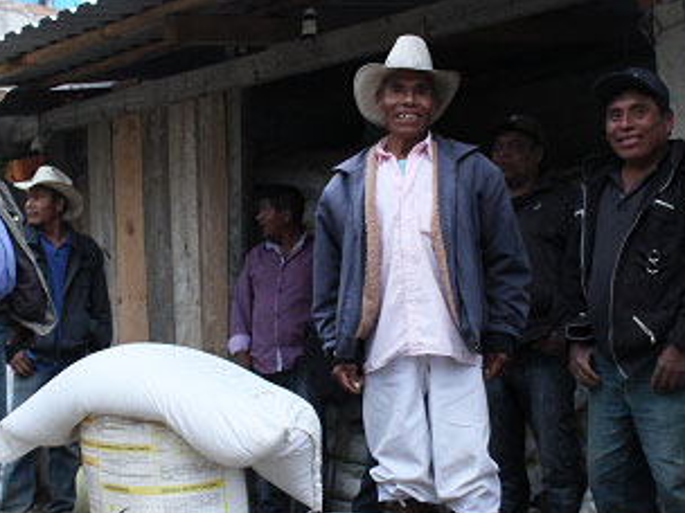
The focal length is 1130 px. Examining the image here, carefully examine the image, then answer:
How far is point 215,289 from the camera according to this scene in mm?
6861

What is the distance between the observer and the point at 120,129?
749 cm

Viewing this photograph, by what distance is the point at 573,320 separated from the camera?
4.44 m

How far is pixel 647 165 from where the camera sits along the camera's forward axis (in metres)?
4.23

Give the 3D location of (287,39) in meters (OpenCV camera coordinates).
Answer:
(-0.30, -1.17, 6.16)

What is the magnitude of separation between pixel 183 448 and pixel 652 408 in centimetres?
168

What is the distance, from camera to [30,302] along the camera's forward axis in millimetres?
4694

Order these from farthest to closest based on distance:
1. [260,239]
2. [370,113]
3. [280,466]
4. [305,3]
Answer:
1. [260,239]
2. [305,3]
3. [370,113]
4. [280,466]

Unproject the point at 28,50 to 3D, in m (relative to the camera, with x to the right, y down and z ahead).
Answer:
(-1.78, -1.17, 6.46)

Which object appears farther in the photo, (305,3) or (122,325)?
(122,325)

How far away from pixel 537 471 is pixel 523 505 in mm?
321

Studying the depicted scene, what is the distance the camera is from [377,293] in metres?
4.24

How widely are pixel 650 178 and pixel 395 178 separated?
0.94 metres

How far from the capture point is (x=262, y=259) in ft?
20.5

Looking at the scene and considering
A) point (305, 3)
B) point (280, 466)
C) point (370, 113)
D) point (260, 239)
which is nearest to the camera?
point (280, 466)

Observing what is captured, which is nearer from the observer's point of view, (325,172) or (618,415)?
(618,415)

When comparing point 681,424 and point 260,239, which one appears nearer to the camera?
point 681,424

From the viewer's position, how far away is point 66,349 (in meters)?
6.26

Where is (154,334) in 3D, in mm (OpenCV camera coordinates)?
(-1208, 500, 7244)

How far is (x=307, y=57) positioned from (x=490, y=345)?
266 centimetres

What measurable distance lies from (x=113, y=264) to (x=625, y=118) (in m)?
4.26

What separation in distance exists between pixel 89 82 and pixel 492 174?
13.6ft

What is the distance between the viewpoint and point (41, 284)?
475 cm
